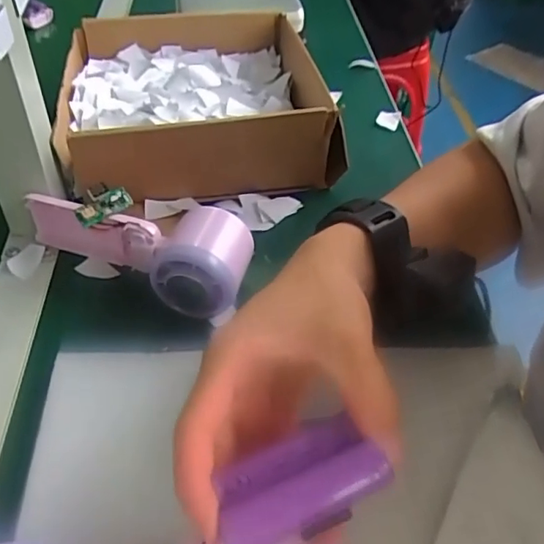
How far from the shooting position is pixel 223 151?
422mm

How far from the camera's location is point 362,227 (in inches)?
12.05

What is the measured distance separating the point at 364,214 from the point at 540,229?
0.407 ft

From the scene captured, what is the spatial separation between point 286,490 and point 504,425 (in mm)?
158

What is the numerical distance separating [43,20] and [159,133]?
1.343 feet

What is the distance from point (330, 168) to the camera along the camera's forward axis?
463 mm

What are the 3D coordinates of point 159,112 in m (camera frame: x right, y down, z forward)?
(-0.090, -0.128, 0.445)

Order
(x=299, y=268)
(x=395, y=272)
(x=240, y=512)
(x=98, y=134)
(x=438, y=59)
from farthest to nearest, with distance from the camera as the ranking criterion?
(x=438, y=59) → (x=98, y=134) → (x=395, y=272) → (x=299, y=268) → (x=240, y=512)

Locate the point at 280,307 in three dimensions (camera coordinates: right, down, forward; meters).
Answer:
(0.004, 0.015, 0.242)

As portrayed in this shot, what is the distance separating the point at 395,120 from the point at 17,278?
0.38m

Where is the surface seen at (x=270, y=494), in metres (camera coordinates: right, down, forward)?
(-0.001, 0.082, 0.206)

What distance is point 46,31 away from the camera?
70.1 centimetres

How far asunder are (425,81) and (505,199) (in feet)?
4.07

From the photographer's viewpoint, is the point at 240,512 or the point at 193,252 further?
the point at 193,252

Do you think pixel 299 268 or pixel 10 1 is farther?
pixel 10 1

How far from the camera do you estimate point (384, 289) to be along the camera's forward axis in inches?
12.63

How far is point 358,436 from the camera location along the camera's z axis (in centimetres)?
21.9

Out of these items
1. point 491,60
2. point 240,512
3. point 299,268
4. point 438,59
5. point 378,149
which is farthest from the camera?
point 491,60

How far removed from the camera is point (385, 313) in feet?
1.07

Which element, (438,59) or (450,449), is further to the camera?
(438,59)

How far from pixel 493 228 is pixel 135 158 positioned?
0.25 m

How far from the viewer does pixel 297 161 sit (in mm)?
448

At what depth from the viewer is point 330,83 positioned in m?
0.62
